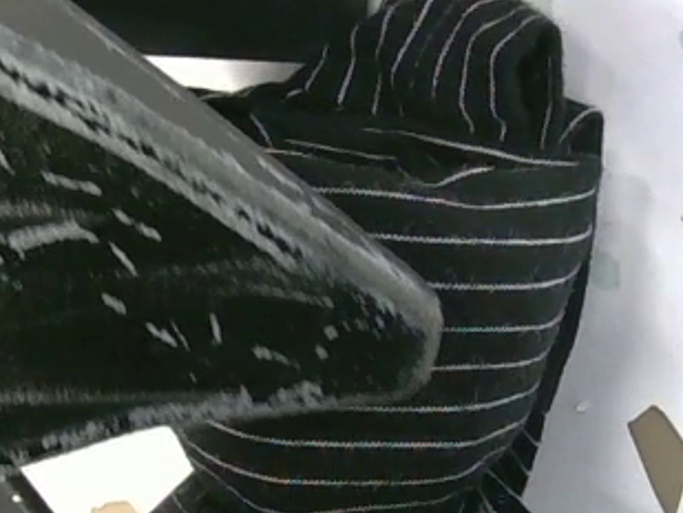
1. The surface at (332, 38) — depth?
Approximately 13 cm
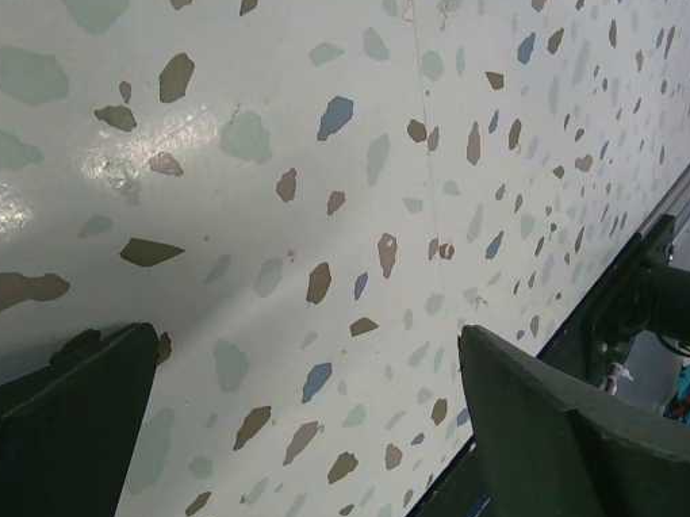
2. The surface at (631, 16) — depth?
Approximately 35 cm
